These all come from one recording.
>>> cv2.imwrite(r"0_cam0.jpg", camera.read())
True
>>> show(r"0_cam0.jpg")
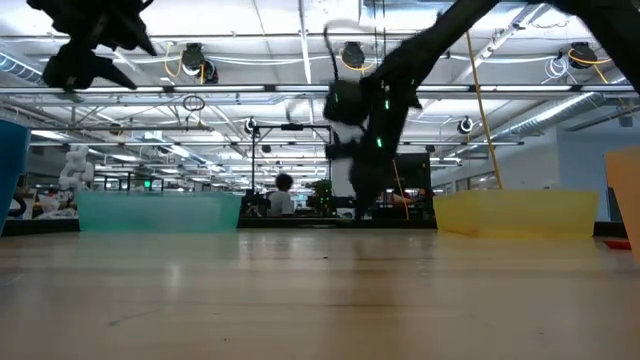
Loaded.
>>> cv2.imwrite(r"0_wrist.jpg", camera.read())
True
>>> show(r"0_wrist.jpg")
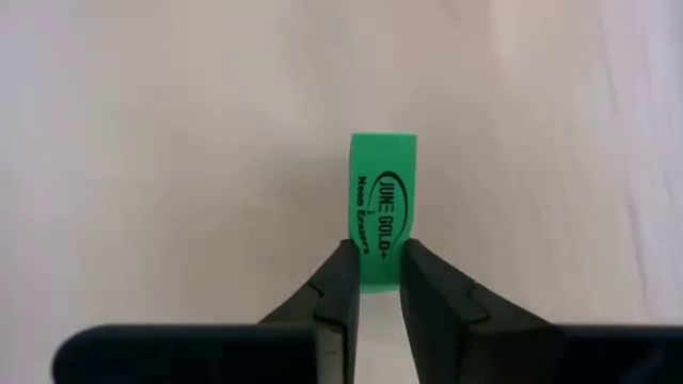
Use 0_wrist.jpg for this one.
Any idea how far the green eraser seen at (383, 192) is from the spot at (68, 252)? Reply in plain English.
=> Measured in 3D, the distance from the green eraser seen at (383, 192) to the spot at (68, 252) is 10.9 cm.
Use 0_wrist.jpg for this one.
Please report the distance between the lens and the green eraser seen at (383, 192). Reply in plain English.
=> The distance between the lens and the green eraser seen at (383, 192) is 9.7 cm.
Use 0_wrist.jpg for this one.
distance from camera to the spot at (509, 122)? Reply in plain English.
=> The spot at (509, 122) sits 13.7 cm from the camera.
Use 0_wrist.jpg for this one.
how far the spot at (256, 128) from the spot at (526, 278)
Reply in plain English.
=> As the crow flies, the spot at (256, 128) to the spot at (526, 278) is 12.3 cm.
